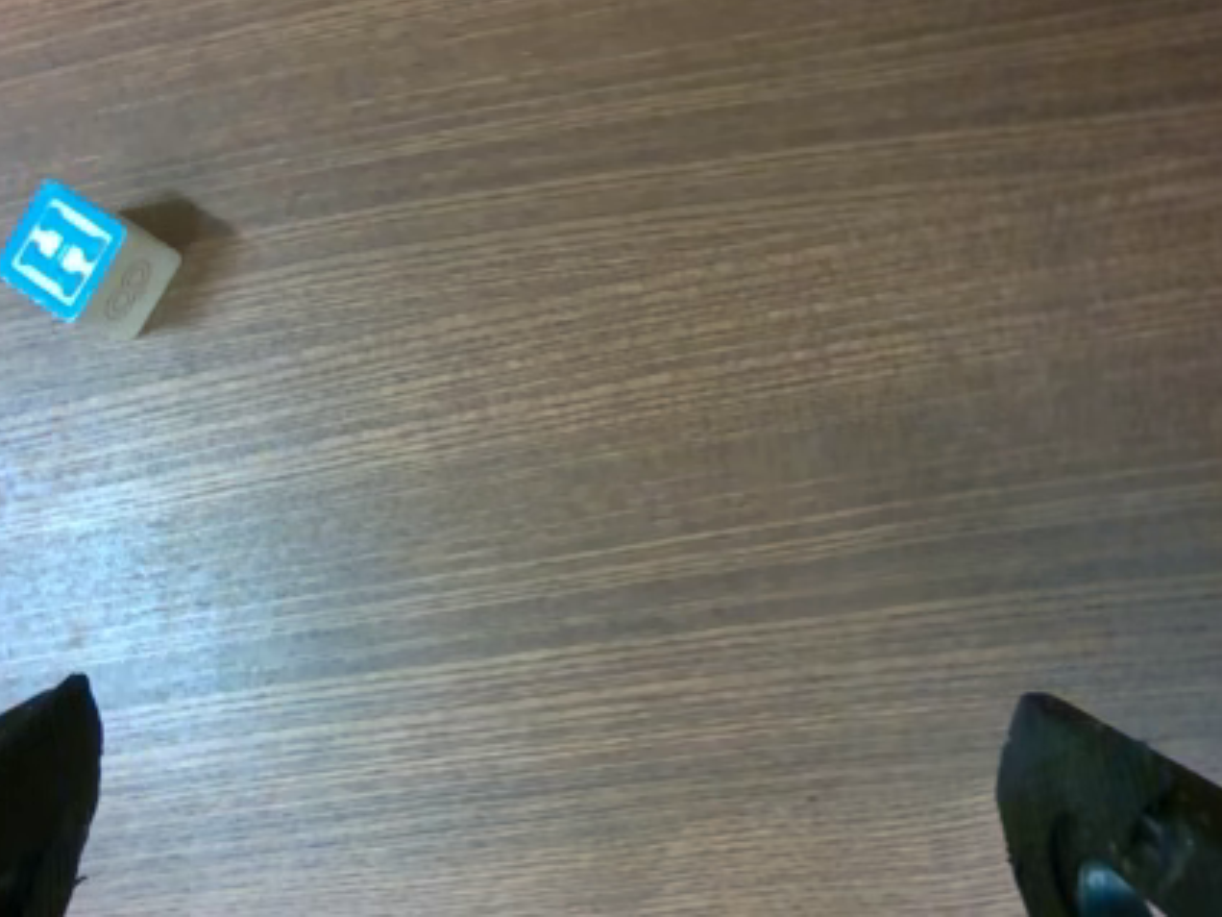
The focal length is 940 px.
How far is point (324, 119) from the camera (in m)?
0.278
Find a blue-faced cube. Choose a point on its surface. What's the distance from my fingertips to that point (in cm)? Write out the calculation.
Where the fingertips would meet: pixel (548, 738), depth ≈ 9.5 cm
Blue-faced cube: pixel (87, 266), depth ≈ 25.0 cm
Ahead = object depth - fingertip depth = 25.0 - 9.5 = 15.5 cm
Right of the fingertips ≈ -12.4 cm
Down from the fingertips ≈ -6.9 cm
Distance = √(ahead² + right² + down²) = √(15.5² + (-12.4)² + (-6.9)²) = 21.0 cm
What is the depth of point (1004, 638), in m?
0.238
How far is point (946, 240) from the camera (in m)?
0.250
